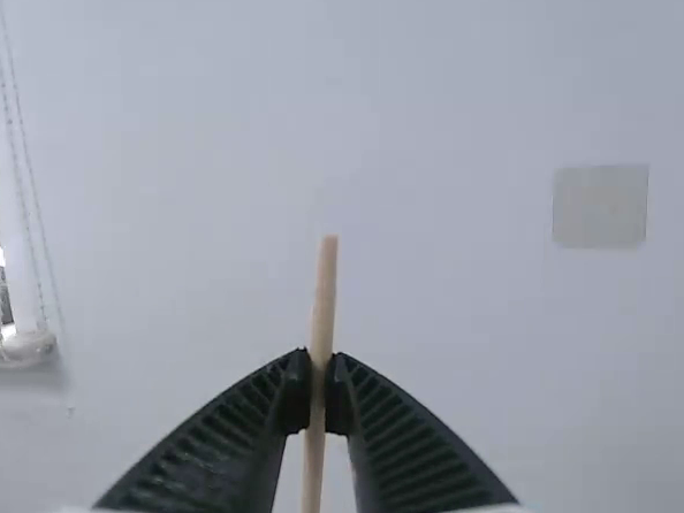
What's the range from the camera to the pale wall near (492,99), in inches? Depth: 15.2in.
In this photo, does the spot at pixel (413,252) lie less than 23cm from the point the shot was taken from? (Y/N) N
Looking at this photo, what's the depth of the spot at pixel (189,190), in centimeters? It's about 49.9cm away.
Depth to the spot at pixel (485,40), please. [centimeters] The spot at pixel (485,40) sits about 37.9cm away.
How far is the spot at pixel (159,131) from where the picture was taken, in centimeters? Maybe 49.5cm.
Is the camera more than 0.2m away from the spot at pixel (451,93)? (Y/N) Y
